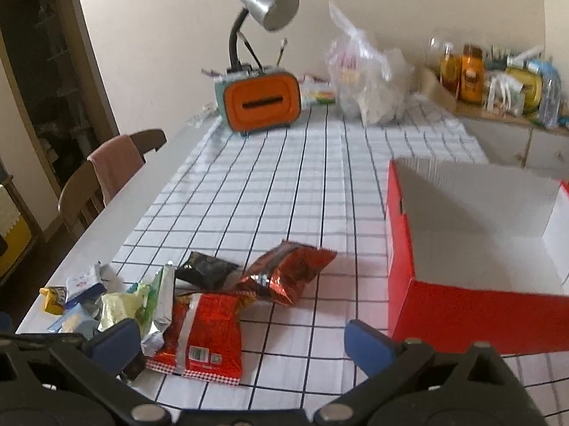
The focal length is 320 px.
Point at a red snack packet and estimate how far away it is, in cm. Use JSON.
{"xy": [280, 275], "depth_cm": 32.8}
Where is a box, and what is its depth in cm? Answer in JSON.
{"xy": [491, 246], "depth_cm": 34.9}
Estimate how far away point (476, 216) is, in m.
0.36
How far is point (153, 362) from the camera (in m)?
0.31
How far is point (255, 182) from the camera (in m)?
0.57
